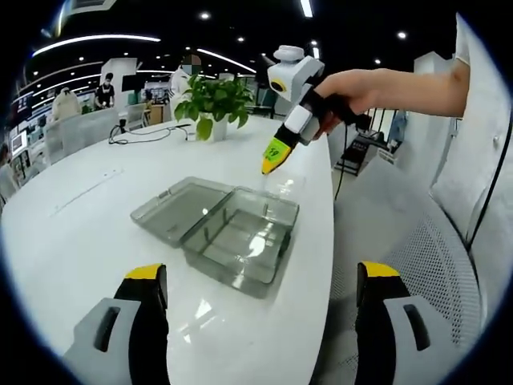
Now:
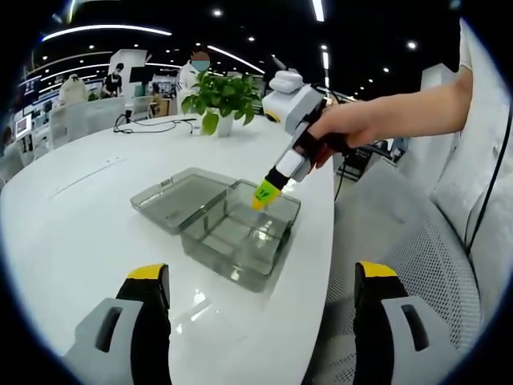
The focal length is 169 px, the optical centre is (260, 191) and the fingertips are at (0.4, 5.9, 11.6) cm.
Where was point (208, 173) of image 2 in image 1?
[205, 182]
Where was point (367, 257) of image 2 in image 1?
[368, 256]
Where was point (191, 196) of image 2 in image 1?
[189, 206]
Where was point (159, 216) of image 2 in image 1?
[160, 229]
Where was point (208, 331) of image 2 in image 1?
[215, 339]
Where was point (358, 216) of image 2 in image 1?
[358, 212]
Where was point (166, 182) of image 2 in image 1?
[164, 194]
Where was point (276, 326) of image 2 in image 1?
[281, 330]
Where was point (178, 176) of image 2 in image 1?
[175, 186]
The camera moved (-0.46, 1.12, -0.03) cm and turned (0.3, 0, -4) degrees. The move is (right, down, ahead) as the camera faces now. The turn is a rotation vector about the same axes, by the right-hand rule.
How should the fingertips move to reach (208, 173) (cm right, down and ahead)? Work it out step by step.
Match in image 1: (205, 182)
Lens distortion: small
Without the rotation = (205, 182) rotated by (-0.3, 0, 4) degrees = (206, 179)
Shift in y = 179 - 173 = 6 px, too small to triangulate
Estimated depth ≈ 32.6 cm
Right of the camera ≈ -10.4 cm
Down from the camera ≈ -3.6 cm
From the fingertips = (right, down, depth) - fingertips = (-10.4, -3.6, 32.6) - (0.4, 5.9, 11.6) = (-10.8, -9.5, 21.0) cm
Between the fingers? no
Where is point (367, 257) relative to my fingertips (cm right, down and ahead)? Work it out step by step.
Match in image 1: (368, 256)
Lens distortion: too large to triangulate
Estimated depth ≈ 20.5 cm
Right of the camera ≈ 16.4 cm
Down from the camera ≈ 10.1 cm
From the fingertips = (right, down, depth) - fingertips = (16.4, 10.1, 20.5) - (0.4, 5.9, 11.6) = (16.0, 4.2, 8.9) cm
Between the fingers? no
